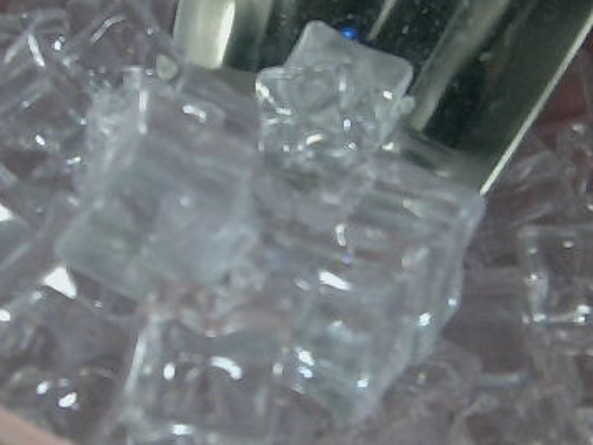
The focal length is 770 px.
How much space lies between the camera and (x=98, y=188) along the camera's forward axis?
13.2cm

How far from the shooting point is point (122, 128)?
0.455 ft

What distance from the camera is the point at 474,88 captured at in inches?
6.57

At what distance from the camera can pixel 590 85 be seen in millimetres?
208

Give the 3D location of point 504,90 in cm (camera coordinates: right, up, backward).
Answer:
(4.4, 2.8, -16.8)

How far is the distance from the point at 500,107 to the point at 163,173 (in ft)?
0.251

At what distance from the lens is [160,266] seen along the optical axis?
0.428ft

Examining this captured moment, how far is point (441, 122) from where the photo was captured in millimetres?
168

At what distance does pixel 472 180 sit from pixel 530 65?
2.7cm

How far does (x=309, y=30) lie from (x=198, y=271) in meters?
0.060

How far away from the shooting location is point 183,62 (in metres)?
0.166

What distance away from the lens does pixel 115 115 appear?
14.4 cm

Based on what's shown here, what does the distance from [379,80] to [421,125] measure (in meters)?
0.014

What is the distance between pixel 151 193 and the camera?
5.25 inches

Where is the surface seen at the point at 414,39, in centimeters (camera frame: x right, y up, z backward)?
(2.4, 3.8, -16.3)

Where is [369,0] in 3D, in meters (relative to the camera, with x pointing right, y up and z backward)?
(0.015, 0.046, -0.162)
